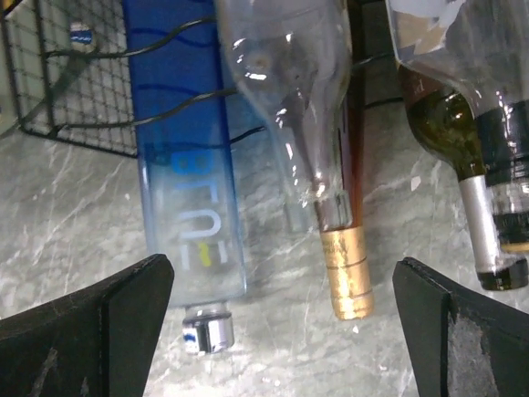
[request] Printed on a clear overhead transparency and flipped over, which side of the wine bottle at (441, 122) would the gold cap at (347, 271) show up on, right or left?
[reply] right
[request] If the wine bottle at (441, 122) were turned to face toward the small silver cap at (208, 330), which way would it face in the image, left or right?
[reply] left
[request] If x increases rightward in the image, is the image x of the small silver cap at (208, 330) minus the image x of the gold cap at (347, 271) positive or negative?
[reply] negative
